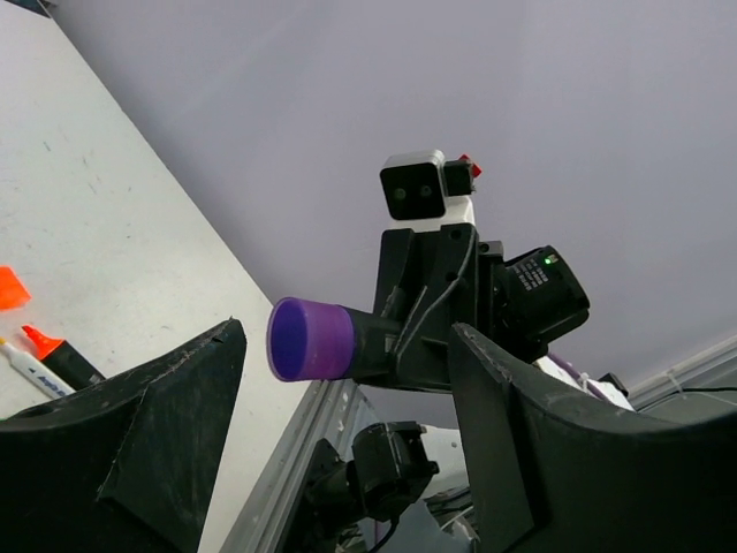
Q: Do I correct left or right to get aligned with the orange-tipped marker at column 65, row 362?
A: left
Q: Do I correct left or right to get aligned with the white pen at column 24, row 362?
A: left
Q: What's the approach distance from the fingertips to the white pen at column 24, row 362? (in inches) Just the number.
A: 3.1
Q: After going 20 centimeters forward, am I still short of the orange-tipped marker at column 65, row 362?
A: nope
